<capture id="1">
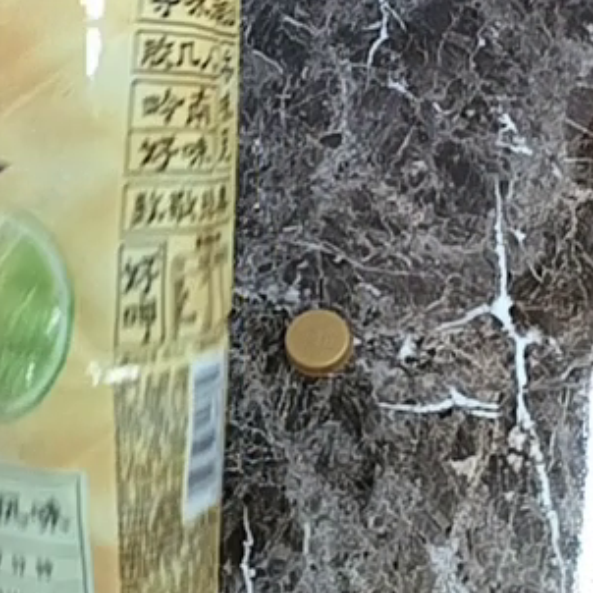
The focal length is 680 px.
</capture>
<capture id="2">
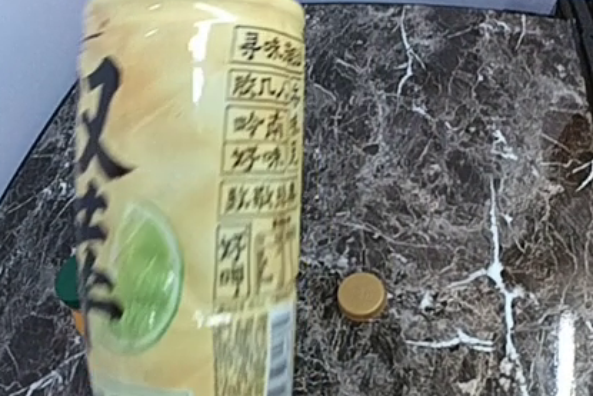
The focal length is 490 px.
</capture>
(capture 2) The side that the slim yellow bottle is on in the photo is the left.
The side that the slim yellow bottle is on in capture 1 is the left.
